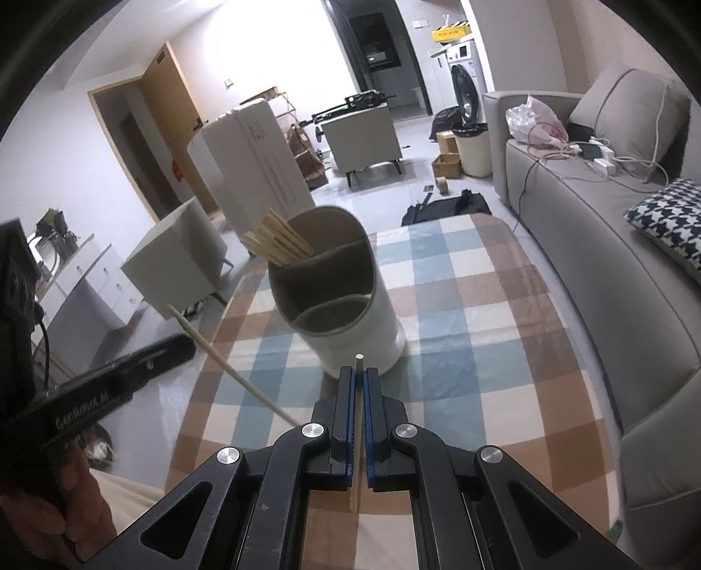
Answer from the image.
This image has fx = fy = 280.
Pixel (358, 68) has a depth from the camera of 228.2 cm.
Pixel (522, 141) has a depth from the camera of 69.6 cm.
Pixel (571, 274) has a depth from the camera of 55.0 cm.
